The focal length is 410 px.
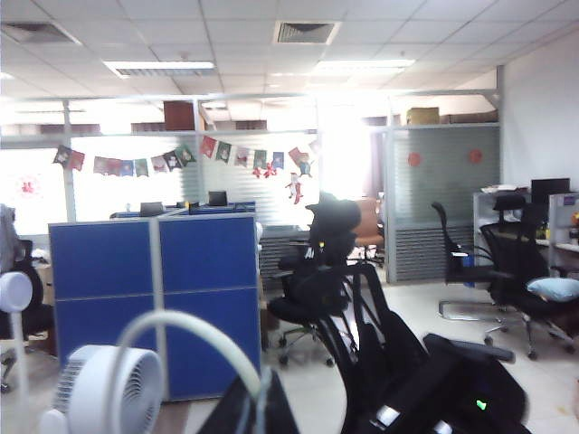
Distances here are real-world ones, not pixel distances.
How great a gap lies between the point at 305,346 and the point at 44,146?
9.825 ft

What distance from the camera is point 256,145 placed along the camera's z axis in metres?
4.033

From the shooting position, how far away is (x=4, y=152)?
148.70 inches

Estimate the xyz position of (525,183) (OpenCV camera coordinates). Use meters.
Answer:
(2.361, -0.363, 4.279)

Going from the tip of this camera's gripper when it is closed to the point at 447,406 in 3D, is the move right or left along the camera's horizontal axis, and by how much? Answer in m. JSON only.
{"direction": "right", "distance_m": 0.166}

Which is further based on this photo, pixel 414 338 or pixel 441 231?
pixel 441 231

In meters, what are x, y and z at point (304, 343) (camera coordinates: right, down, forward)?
(0.056, 0.973, 3.195)

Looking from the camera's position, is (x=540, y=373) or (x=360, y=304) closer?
(x=360, y=304)

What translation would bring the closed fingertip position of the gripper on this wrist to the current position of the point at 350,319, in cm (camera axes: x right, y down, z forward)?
(20.3, 33.1, 139.7)

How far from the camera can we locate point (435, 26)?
3354 millimetres

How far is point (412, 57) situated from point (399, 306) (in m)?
2.411

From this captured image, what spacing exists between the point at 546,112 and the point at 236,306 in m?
3.543

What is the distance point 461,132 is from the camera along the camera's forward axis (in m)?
4.557

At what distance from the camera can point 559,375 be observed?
98.31 inches

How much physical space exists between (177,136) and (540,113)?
11.612ft

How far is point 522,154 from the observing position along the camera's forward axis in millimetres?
4309

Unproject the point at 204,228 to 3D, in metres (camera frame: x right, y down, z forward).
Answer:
(-0.523, 0.057, 2.302)

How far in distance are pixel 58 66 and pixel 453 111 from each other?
4131 mm

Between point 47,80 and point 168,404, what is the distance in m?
3.509

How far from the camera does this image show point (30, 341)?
3.078 metres

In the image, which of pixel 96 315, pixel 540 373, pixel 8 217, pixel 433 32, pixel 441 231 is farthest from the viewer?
pixel 441 231

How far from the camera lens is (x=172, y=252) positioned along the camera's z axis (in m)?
2.284

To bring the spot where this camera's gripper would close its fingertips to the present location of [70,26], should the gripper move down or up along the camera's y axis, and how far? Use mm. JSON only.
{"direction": "up", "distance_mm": 1432}

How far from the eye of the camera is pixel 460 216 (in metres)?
4.511

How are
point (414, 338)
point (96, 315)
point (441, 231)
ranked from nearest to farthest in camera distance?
1. point (414, 338)
2. point (96, 315)
3. point (441, 231)

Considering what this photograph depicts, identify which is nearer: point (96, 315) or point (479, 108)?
point (96, 315)

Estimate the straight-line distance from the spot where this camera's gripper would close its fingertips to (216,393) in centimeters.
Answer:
236.2
